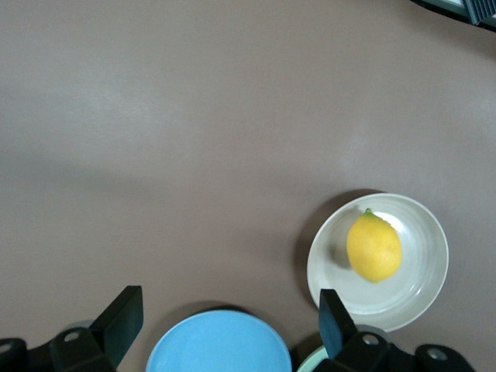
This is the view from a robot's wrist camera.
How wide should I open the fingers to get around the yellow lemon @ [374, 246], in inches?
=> 2.8 inches
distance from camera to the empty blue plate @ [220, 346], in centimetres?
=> 42.3 centimetres
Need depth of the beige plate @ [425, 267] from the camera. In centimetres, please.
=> 42.1 centimetres
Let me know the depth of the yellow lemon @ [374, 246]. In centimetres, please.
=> 35.9 centimetres
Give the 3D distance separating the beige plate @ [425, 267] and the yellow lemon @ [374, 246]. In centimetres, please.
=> 12.4 centimetres
